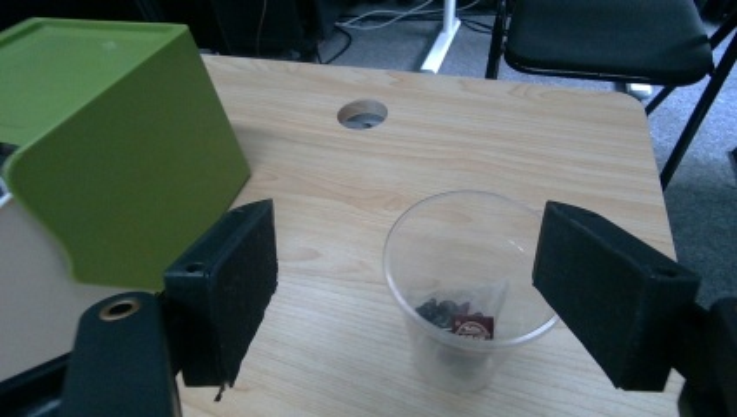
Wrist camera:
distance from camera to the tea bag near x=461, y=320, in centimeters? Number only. 18.2
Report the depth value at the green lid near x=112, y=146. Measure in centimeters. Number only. 19.6
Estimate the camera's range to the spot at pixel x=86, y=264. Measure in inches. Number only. 7.6
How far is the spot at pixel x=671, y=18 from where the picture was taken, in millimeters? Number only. 765
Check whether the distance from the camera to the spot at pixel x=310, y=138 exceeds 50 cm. Nope.
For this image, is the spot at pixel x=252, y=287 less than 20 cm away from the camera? Yep.
